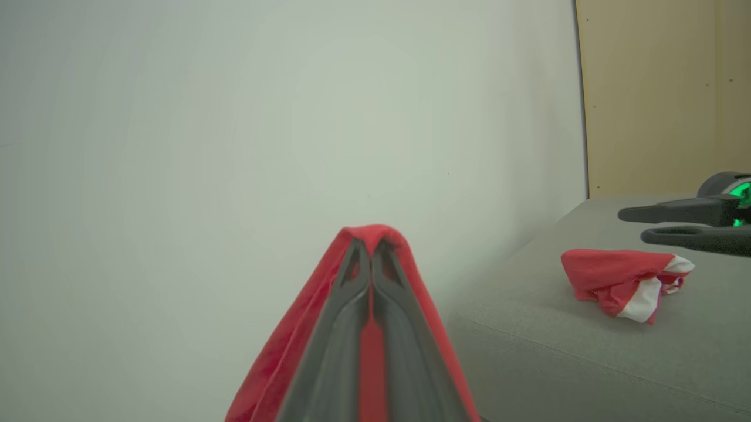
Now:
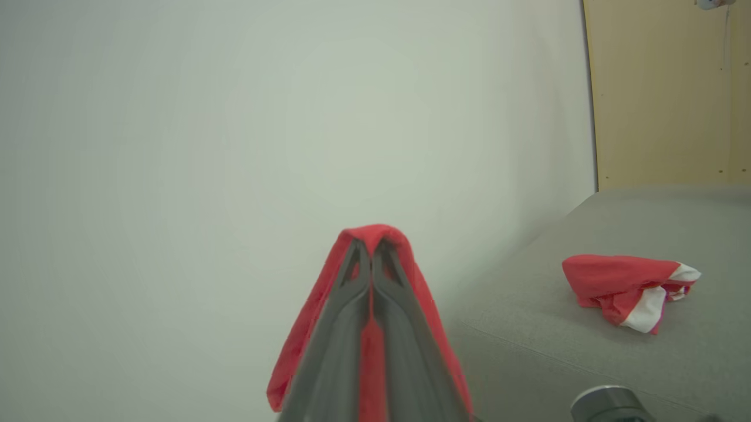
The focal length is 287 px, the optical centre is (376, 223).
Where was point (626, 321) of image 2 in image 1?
[624, 311]
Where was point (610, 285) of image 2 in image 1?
[608, 277]
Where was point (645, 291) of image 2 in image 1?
[641, 282]
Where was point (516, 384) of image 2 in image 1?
[515, 375]
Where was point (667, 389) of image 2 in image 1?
[665, 375]
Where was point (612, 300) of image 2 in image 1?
[609, 291]
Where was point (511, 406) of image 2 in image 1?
[510, 398]
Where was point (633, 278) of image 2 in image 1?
[631, 269]
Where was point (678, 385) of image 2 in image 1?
[675, 371]
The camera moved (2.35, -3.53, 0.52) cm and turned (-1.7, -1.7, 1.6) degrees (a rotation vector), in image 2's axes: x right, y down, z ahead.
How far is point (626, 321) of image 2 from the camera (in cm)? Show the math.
Match in image 1: (624, 311)
Lens distortion: too large to triangulate
Depth by eye: about 42.7 cm
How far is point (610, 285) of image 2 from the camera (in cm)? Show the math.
Match in image 1: (608, 277)
Lens distortion: too large to triangulate
Depth by eye: about 45.1 cm
